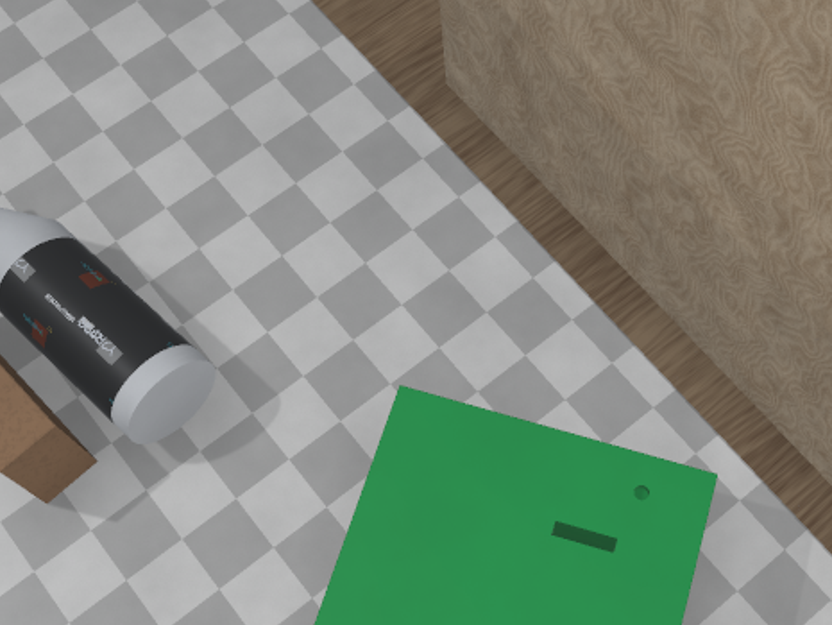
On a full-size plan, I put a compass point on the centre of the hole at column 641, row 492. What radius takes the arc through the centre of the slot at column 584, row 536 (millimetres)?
41

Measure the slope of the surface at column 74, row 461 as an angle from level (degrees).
90

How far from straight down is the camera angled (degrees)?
26

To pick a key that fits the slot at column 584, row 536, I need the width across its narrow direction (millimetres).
8

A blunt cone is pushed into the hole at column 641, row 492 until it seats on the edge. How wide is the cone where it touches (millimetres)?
9

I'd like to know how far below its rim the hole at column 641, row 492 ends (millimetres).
5

